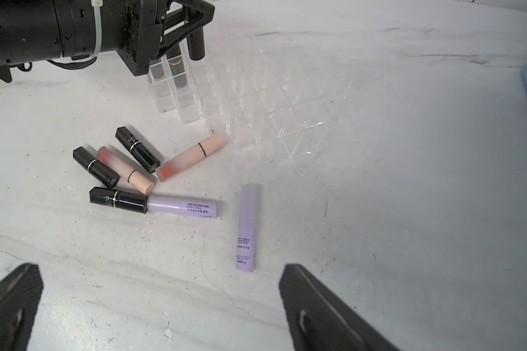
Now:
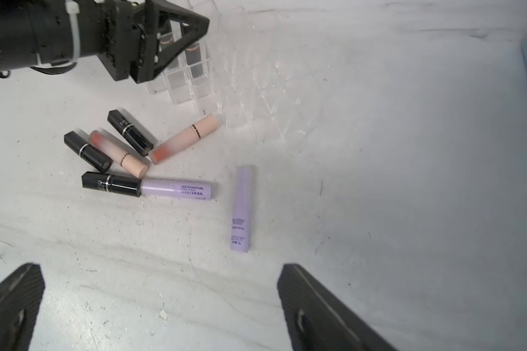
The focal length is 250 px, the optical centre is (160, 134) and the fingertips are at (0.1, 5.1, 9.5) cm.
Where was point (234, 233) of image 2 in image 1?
[239, 252]
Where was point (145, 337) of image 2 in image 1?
out of view
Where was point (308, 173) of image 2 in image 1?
[312, 193]
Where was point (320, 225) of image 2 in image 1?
[325, 246]
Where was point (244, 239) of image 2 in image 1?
[249, 258]
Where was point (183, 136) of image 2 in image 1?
[189, 154]
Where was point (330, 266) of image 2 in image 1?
[336, 287]
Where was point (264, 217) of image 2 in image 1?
[269, 237]
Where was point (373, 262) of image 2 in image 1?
[379, 285]
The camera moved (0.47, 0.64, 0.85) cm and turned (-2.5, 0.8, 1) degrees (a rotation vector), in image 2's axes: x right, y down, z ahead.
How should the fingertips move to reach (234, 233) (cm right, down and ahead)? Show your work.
Same point in image 1: (239, 252)
Lens distortion: small
Corrected for the turn = (239, 252) rotated by (2.5, -0.8, -1) degrees = (236, 237)
Shift in y = 237 - 233 = 4 px, too small to triangulate
Depth by eye: about 26.0 cm
Right of the camera: about 7.7 cm
Down from the camera: about 9.6 cm
Offset = (right, down, depth) - fingertips = (7.7, 9.6, 26.0) - (0.1, 5.1, 9.5) = (7.6, 4.5, 16.5) cm
Is that point where the fingertips would close? no
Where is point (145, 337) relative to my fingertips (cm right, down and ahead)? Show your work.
Same point in image 1: out of view, so can't triangulate
Depth by eye: about 24.5 cm
Right of the camera: about -1.5 cm
Down from the camera: about 18.6 cm
Offset = (right, down, depth) - fingertips = (-1.5, 18.6, 24.5) - (0.1, 5.1, 9.5) = (-1.6, 13.5, 15.0) cm
Is that point where the fingertips would close? no
